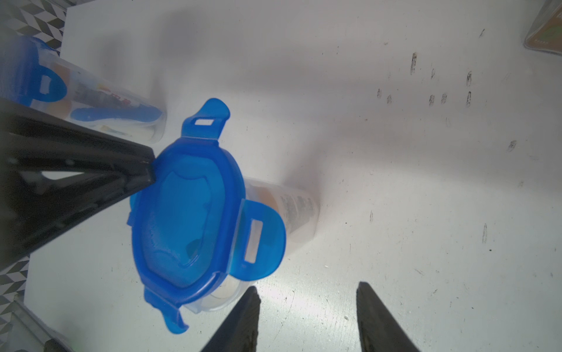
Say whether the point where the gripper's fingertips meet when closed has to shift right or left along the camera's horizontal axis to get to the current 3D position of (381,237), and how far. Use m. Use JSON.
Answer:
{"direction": "right", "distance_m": 0.089}

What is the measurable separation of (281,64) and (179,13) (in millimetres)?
246

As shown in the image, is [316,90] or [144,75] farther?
[144,75]

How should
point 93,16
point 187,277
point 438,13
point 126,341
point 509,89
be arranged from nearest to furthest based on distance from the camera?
point 187,277 < point 509,89 < point 438,13 < point 126,341 < point 93,16

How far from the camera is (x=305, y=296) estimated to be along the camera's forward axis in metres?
0.232

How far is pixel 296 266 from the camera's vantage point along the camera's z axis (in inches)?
9.38

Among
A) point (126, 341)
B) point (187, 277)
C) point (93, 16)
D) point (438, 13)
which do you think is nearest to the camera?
point (187, 277)

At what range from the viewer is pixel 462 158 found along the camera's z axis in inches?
7.41

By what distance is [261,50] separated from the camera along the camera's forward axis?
0.280 meters

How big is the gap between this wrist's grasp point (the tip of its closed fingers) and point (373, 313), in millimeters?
38

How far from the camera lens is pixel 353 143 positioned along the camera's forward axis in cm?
22.5

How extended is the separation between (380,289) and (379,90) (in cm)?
20.1

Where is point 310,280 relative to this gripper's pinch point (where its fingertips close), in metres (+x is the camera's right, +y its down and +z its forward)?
(0.015, 0.054, 0.136)

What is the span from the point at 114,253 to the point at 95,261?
0.192ft

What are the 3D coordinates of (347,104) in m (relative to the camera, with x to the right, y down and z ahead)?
(0.060, -0.087, 0.231)

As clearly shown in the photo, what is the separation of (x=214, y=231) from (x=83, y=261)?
1.646 ft

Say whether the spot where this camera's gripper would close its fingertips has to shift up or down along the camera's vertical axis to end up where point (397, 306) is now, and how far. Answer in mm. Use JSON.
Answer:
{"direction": "down", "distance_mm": 64}

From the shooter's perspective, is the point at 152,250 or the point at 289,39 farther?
the point at 289,39

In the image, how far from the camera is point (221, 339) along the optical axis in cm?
6.3

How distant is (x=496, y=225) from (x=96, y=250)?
0.615 meters

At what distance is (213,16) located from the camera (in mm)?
319

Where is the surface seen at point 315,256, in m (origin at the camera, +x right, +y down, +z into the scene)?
(0.023, 0.079, 0.231)

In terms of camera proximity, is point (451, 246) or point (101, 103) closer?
point (451, 246)

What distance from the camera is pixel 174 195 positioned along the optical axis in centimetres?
11.7

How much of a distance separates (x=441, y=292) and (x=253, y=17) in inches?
15.65

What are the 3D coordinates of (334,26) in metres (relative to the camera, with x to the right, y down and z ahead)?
(0.047, -0.184, 0.245)

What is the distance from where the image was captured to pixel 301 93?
0.829ft
